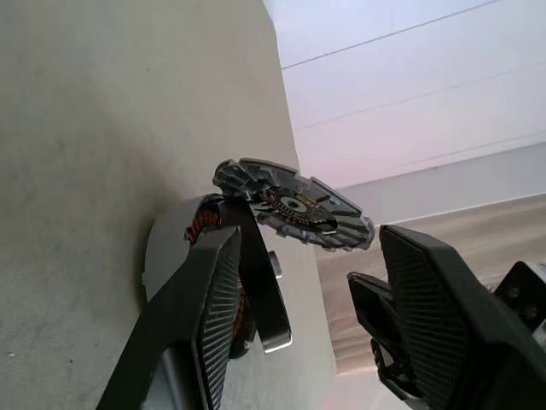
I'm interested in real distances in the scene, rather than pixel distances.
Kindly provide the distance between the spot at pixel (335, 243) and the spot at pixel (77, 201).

around 5 inches

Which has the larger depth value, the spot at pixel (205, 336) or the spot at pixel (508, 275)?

the spot at pixel (508, 275)

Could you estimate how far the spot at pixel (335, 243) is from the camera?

around 7 inches

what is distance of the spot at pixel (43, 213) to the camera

around 4 inches

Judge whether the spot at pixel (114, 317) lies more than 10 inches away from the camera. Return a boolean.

false

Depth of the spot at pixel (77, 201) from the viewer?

around 5 inches

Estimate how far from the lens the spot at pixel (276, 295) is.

around 6 inches

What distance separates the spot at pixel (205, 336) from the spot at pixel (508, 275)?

around 10 inches

